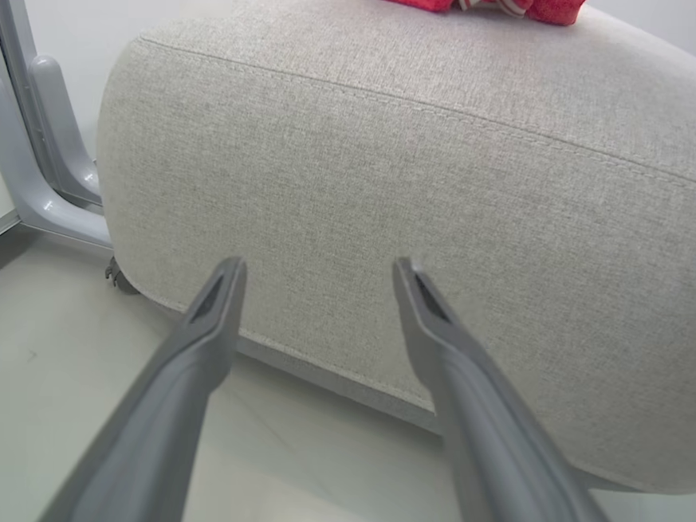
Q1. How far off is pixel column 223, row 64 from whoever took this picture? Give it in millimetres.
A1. 233mm

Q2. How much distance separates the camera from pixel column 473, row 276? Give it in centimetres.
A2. 22.8cm

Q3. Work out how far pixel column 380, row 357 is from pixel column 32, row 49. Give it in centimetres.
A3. 51.8cm

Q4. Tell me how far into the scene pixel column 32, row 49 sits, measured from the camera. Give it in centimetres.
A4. 41.3cm

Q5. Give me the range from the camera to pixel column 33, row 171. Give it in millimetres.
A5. 453mm

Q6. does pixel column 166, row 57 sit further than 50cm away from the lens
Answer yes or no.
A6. No

